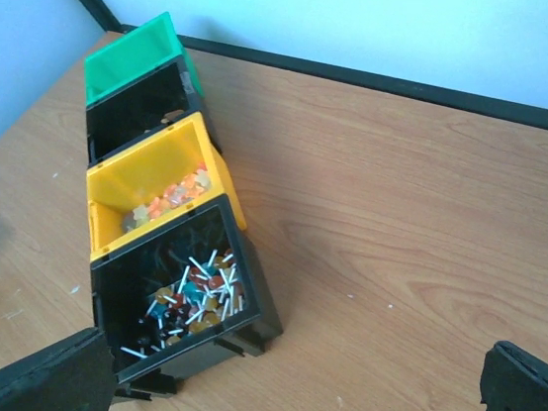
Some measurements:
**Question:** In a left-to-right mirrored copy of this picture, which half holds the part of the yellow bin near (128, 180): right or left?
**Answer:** right

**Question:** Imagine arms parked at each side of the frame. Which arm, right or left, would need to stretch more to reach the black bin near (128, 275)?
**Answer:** right

